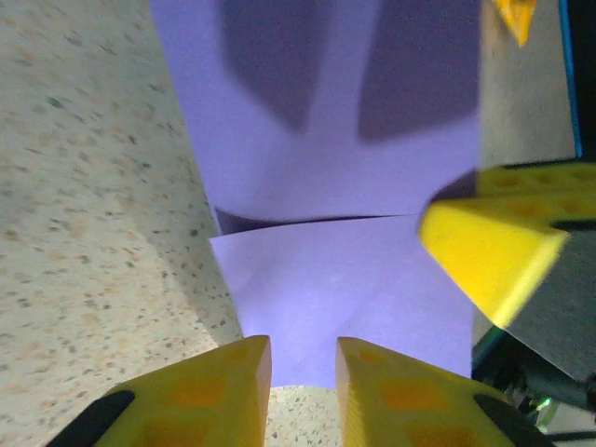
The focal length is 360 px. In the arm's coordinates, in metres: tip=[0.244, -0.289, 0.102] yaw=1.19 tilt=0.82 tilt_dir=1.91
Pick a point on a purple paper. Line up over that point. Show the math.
Purple paper: at (328, 107)
Where the gripper would land: (176, 302)
Offset right in the image ~ 0.016 m
Offset up in the image ~ 0.070 m
Image right, in the arm's axes = (cos(yaw), sin(yaw)) = (cos(1.19), sin(1.19)) = (0.372, 0.928)
Image up, in the arm's axes = (-sin(yaw), cos(yaw)) = (-0.928, 0.372)
Move = offset right * image right + offset up * image up = 0.016 * (0.372, 0.928) + 0.070 * (-0.928, 0.372) = (-0.059, 0.041) m
New position = tip + move = (0.244, -0.289) + (-0.059, 0.041) = (0.185, -0.248) m
Length of the move = sqrt((-0.059)**2 + 0.041**2) = 0.072 m
Lined up already (within 0.02 m)? 0.072 >= 0.02, so no
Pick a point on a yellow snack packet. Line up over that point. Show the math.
Yellow snack packet: at (522, 19)
Where the gripper would land: (176, 302)
Offset right in the image ~ 0.308 m
Offset up in the image ~ 0.232 m
Image right, in the arm's axes = (cos(yaw), sin(yaw)) = (cos(1.19), sin(1.19)) = (0.372, 0.928)
Image up, in the arm's axes = (-sin(yaw), cos(yaw)) = (-0.928, 0.372)
Move = offset right * image right + offset up * image up = 0.308 * (0.372, 0.928) + 0.232 * (-0.928, 0.372) = (-0.101, 0.372) m
New position = tip + move = (0.244, -0.289) + (-0.101, 0.372) = (0.143, 0.083) m
Length of the move = sqrt((-0.101)**2 + 0.372**2) = 0.385 m
Lined up already (within 0.02 m)? 0.385 >= 0.02, so no
